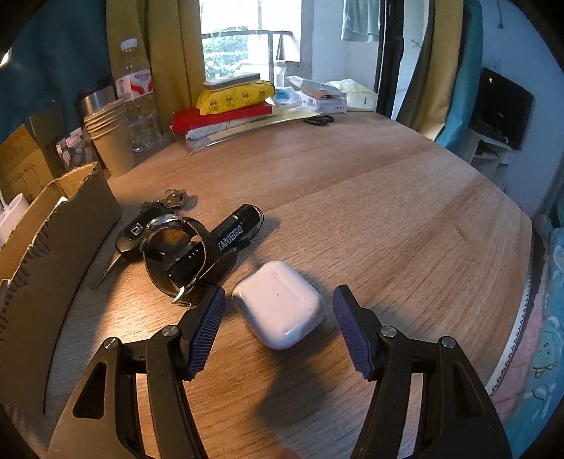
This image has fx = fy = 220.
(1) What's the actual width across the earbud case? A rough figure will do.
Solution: Approximately 4 centimeters
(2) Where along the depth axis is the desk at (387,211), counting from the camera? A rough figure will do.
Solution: Approximately 20 centimeters
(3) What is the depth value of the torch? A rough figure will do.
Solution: Approximately 16 centimeters
